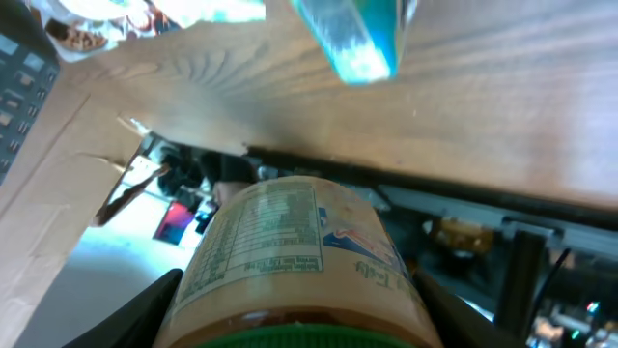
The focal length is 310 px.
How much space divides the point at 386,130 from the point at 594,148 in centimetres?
13.4

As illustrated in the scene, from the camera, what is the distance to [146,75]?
404 millimetres

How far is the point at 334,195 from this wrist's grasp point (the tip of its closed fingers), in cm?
2.9

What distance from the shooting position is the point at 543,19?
0.410 feet

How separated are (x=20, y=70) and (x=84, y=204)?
19.38 inches

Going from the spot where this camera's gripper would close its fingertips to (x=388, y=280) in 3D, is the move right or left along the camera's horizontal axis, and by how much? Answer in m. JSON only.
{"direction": "right", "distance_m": 0.019}

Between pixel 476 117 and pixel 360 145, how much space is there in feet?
0.434

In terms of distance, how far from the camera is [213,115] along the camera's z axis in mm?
443

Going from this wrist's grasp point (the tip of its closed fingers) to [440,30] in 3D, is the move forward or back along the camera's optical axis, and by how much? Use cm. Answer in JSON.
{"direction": "forward", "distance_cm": 5.5}

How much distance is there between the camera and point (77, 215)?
72.2 cm

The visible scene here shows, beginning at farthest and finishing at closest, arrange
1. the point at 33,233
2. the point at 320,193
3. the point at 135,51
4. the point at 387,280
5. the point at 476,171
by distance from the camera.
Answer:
1. the point at 33,233
2. the point at 135,51
3. the point at 476,171
4. the point at 320,193
5. the point at 387,280

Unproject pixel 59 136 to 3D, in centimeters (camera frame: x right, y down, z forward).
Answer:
(-53.5, -7.7, 67.1)

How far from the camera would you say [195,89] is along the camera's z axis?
37.4 cm

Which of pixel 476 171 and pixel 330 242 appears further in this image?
pixel 476 171

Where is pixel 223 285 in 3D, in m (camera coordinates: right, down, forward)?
(-0.018, 0.024, 0.067)

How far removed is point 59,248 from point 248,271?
85.1 centimetres

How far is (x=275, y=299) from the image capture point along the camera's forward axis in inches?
2.39

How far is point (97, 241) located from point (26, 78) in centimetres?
433.3

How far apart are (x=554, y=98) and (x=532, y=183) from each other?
112mm

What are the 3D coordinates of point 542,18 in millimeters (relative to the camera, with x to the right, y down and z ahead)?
(95, -62, 125)

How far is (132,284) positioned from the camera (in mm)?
3925

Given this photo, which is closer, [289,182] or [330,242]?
[330,242]

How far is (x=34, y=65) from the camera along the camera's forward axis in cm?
34.4

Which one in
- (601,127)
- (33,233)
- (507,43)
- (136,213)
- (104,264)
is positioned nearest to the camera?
(507,43)

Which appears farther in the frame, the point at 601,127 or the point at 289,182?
the point at 601,127

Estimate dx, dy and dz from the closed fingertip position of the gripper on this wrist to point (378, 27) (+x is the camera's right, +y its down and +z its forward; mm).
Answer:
(23, -82, 6)

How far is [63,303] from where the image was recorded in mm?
3545
